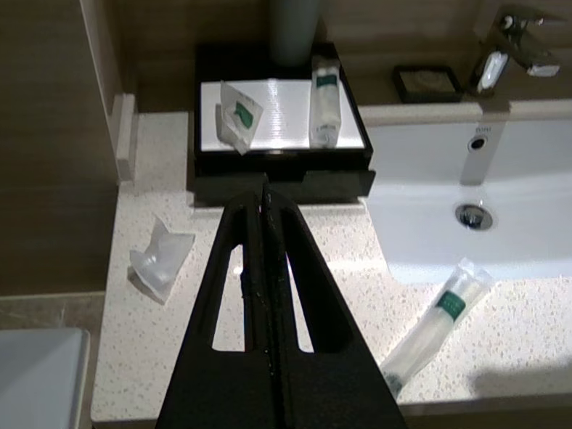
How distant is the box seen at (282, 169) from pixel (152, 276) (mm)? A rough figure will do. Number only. 199
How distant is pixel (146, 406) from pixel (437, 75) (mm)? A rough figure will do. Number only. 667
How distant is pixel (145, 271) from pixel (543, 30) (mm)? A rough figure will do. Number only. 740
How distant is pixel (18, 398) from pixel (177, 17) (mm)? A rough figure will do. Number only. 600
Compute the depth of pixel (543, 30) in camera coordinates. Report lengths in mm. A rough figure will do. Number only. 822
